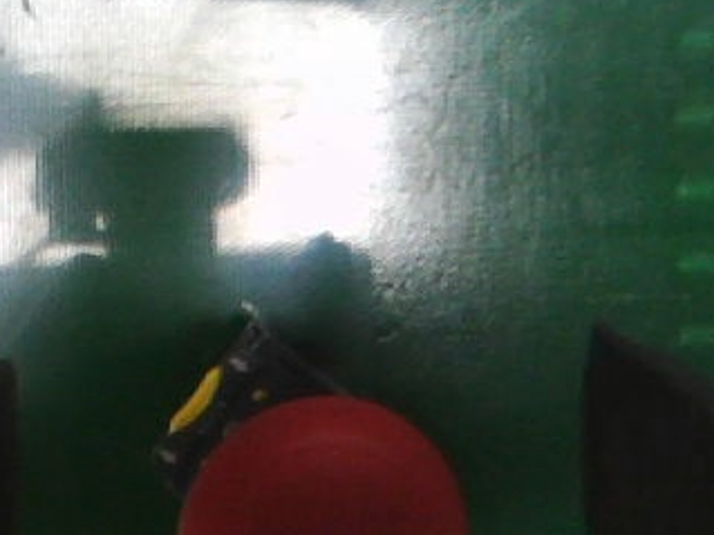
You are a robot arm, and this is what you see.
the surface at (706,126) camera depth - 9 inches
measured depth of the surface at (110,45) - 8 inches
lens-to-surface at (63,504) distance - 8 inches
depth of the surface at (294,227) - 8 inches
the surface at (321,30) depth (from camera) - 8 inches
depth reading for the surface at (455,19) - 8 inches
